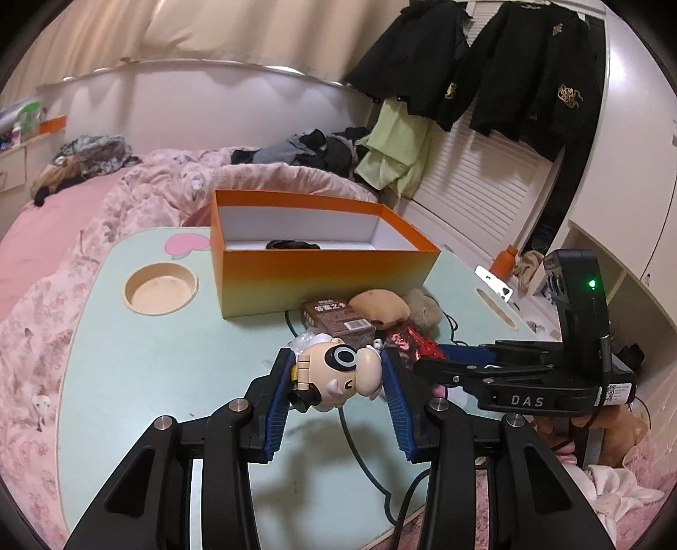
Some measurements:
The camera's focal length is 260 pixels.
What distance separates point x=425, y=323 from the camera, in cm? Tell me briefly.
Relative to the camera, point x=425, y=323 sits at a depth of 23.8 cm.
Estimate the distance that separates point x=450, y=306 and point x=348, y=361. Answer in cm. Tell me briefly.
The distance separating point x=450, y=306 and point x=348, y=361 is roughly 26.3 cm.
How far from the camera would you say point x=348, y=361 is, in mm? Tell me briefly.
In camera coordinates, point x=348, y=361 has a depth of 108 mm.
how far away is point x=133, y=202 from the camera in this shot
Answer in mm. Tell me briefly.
In camera coordinates, point x=133, y=202 has a depth of 592 mm.
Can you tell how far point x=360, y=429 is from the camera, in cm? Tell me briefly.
In camera coordinates, point x=360, y=429 has a depth of 16.2 cm.
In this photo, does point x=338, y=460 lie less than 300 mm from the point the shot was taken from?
yes
